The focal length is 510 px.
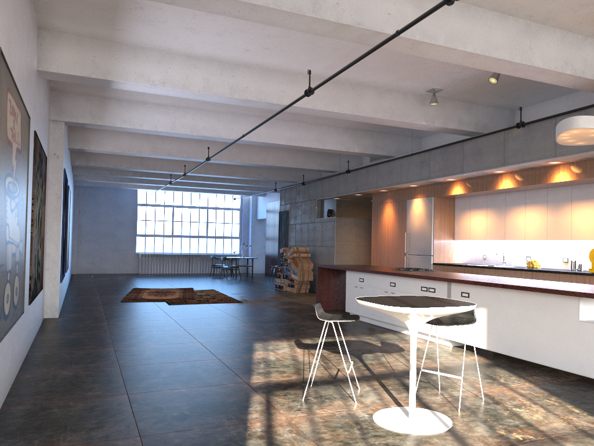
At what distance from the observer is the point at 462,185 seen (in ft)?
33.1

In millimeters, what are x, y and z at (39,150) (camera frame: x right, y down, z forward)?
(-3811, -1147, 7011)

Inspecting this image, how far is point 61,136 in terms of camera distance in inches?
359

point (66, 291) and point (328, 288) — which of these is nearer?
point (328, 288)

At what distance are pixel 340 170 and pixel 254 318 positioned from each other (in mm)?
5591

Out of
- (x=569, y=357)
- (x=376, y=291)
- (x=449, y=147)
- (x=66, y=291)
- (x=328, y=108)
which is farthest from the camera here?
(x=66, y=291)

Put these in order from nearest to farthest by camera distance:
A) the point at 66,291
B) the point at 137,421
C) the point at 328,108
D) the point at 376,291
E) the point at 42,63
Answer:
the point at 137,421
the point at 42,63
the point at 328,108
the point at 376,291
the point at 66,291

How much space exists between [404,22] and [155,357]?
465 cm

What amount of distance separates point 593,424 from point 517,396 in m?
0.81

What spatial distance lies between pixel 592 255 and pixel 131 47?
23.9ft

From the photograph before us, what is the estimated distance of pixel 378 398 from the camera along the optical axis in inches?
183

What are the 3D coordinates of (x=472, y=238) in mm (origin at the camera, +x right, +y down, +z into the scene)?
(3162, 97, 10576)

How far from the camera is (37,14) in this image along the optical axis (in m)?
5.92

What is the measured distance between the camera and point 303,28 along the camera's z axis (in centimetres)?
497

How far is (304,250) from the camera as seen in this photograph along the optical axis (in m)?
14.8

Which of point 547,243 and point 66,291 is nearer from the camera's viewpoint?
point 547,243

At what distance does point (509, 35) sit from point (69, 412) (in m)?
5.72

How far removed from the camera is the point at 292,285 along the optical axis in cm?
1474

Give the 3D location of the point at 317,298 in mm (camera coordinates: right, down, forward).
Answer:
(-26, 1343, 10800)

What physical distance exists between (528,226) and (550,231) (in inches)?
19.2

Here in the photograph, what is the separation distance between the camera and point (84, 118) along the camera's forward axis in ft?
30.2

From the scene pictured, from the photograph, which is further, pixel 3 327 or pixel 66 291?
pixel 66 291

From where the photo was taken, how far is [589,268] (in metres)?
8.39
